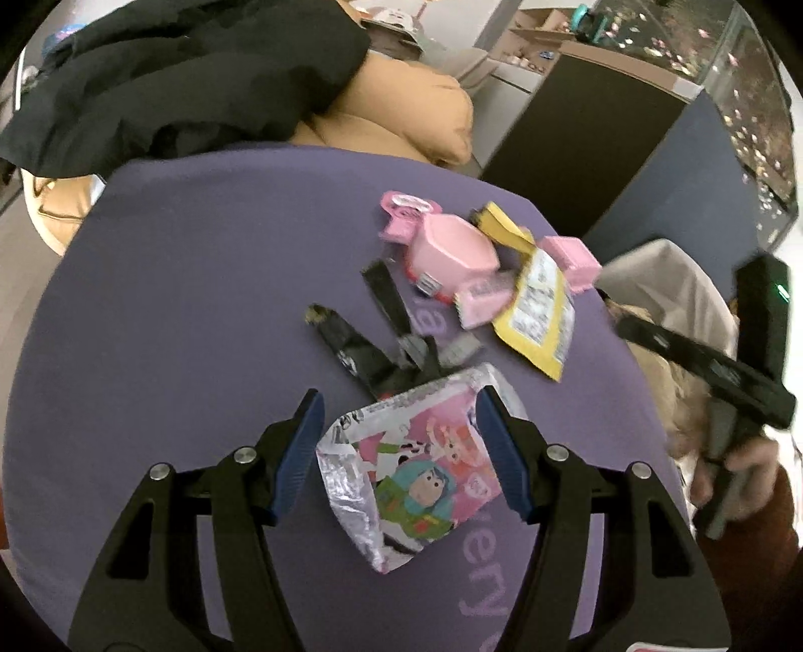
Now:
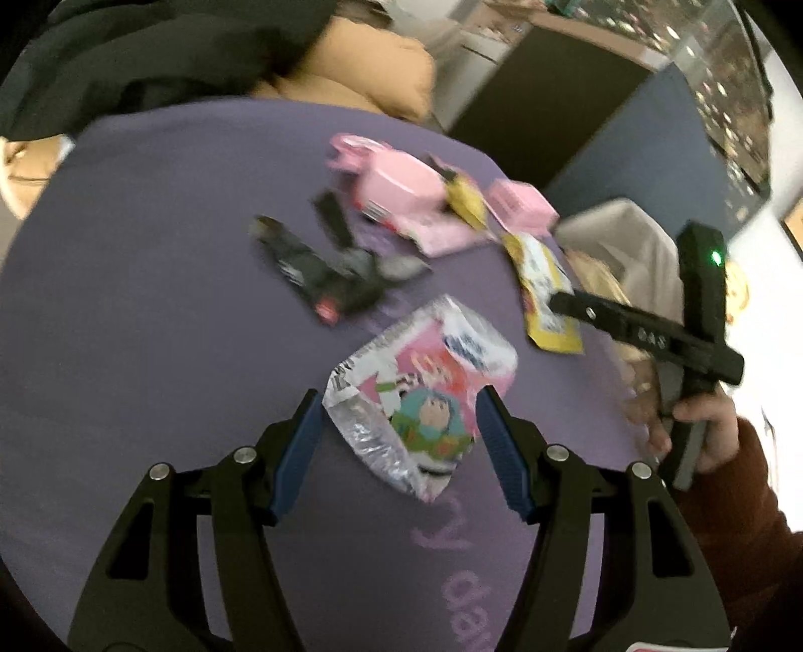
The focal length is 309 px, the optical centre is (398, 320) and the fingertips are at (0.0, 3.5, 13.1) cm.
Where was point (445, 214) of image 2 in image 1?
[496, 279]
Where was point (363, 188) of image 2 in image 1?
[415, 258]
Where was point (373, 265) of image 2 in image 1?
[431, 355]
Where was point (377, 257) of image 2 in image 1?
[435, 345]
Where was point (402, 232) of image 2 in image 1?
[454, 304]
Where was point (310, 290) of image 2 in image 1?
[370, 382]
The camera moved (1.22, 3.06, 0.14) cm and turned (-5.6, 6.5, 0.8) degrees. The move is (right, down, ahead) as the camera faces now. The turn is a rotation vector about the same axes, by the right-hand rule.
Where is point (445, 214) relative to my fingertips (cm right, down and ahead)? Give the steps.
Same point in image 1: (496, 279)
Lens distortion: too large to triangulate
Depth by eye ≈ 22.1 cm
Right of the camera ≈ 3.6 cm
Down from the camera ≈ -8.0 cm
Offset = (right, down, depth) - fingertips = (3.6, -8.0, 22.1) - (0.0, 3.5, 13.1) = (3.6, -11.5, 9.0) cm
Is that point where the fingertips would close? no
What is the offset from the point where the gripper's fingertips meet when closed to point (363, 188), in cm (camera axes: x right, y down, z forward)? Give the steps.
Same point in image 1: (415, 258)
Lens distortion: too large to triangulate
Depth by eye ≈ 20.5 cm
Right of the camera ≈ -2.5 cm
Down from the camera ≈ -9.4 cm
Offset = (right, down, depth) - fingertips = (-2.5, -9.4, 20.5) - (0.0, 3.5, 13.1) = (-2.5, -12.9, 7.4) cm
Is that point where the fingertips would close? no
